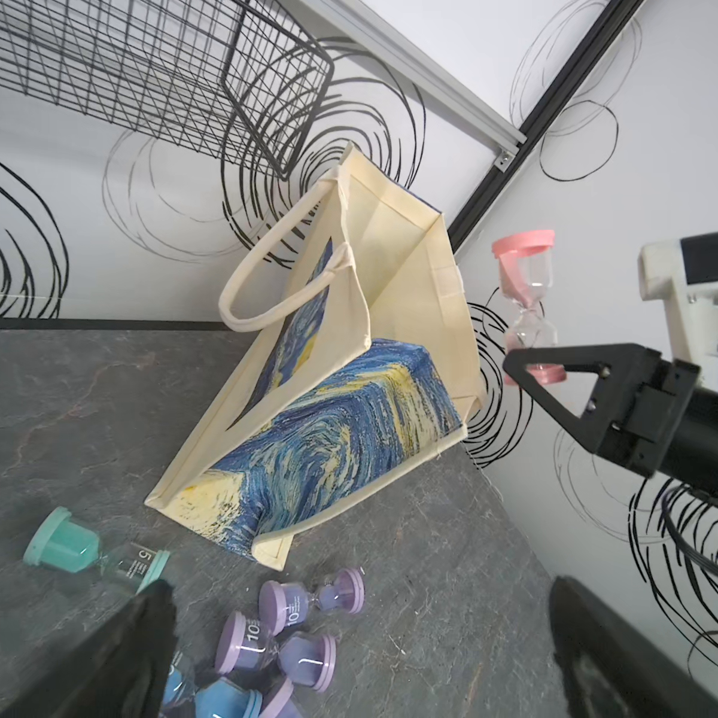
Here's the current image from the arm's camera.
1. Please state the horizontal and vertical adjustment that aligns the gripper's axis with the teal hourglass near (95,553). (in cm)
22.8 centimeters to the left, 20.5 centimeters down
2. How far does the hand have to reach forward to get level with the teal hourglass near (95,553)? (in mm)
About 177 millimeters
